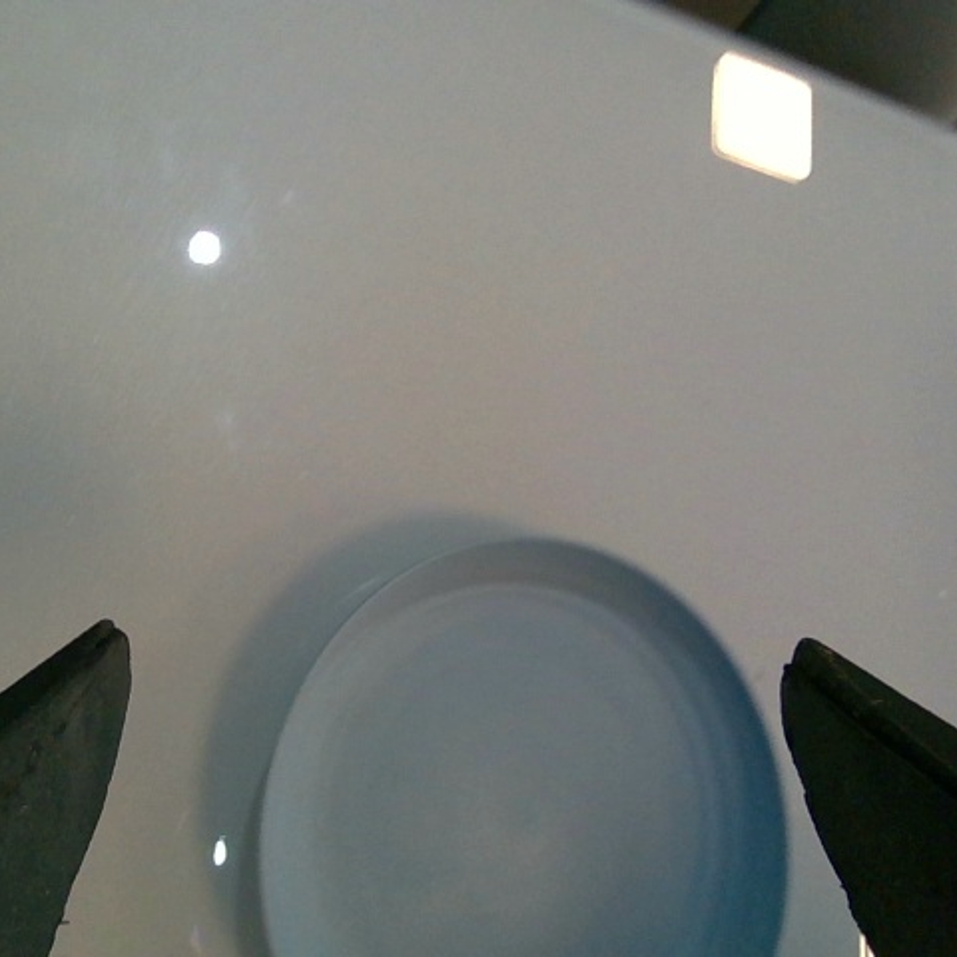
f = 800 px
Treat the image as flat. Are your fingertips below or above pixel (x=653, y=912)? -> The fingertips appear above pixel (x=653, y=912) in the image.
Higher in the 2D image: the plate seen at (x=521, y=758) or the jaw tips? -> The jaw tips are higher in the 2D image.
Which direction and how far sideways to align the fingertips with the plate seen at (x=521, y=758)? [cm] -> 4.4 centimeters right, roughly.
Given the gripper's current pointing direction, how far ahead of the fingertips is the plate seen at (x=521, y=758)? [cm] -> Roughly 13.0 centimeters.
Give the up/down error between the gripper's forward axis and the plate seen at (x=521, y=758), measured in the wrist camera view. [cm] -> Around 16.6 centimeters down, I think.
